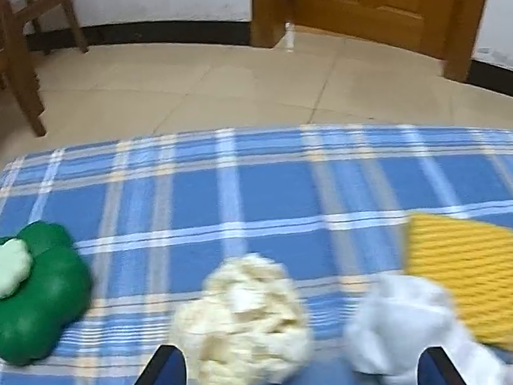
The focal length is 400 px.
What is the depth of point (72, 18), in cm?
150.7
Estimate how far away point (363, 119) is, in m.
1.30
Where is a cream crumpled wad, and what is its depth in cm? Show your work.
Location: (247, 331)
Edge pixels: (199, 293), (279, 383)
Size in the image = √((279 − 199)² + (383 − 293)²) = 120 px
True size ≈ 5.3 cm
Depth = focal length × true size / size in the image = 400 × 5.3 / 120 = 17.7 cm
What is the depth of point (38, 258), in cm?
19.3
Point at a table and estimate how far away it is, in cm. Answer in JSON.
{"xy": [247, 171], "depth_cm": 28.0}
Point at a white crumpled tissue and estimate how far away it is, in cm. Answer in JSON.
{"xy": [408, 331], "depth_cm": 15.7}
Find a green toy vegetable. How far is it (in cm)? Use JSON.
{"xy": [26, 293], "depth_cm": 17.9}
